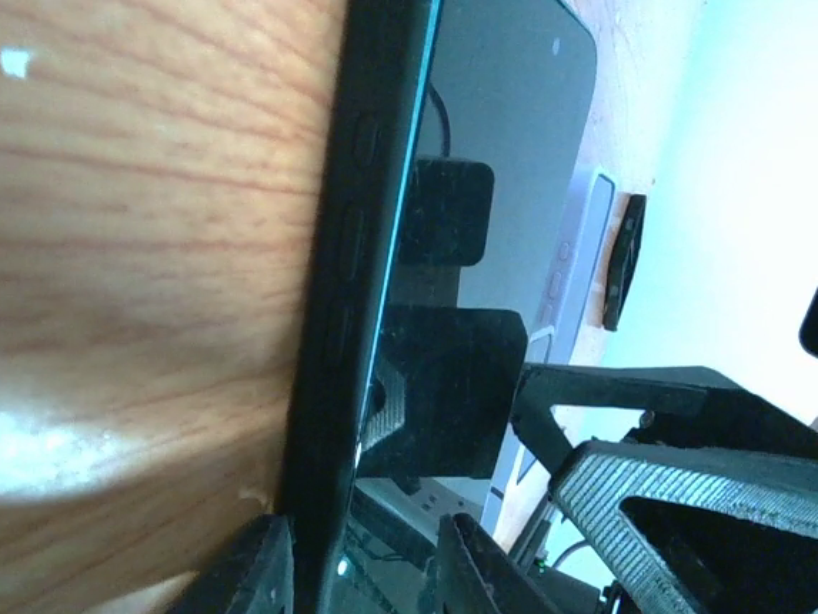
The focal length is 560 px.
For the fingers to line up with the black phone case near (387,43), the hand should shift 0.3 centimetres right.
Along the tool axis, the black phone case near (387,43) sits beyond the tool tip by 1.5 centimetres.
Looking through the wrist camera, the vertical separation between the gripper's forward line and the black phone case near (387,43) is 7.7 centimetres up.
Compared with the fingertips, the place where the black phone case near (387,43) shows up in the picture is higher.
